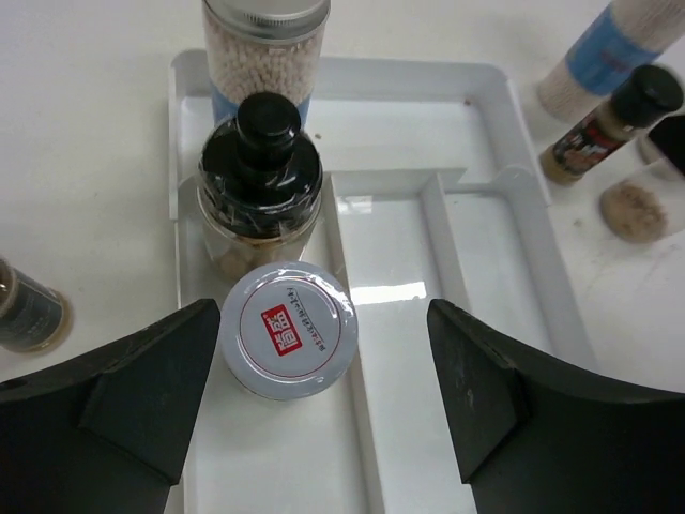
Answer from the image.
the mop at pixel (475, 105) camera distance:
Not found
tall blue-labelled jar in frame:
Yes
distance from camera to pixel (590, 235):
0.361 m
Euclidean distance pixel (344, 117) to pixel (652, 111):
0.221 m
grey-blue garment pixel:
Can't see any grey-blue garment
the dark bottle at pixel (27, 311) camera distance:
0.210 m
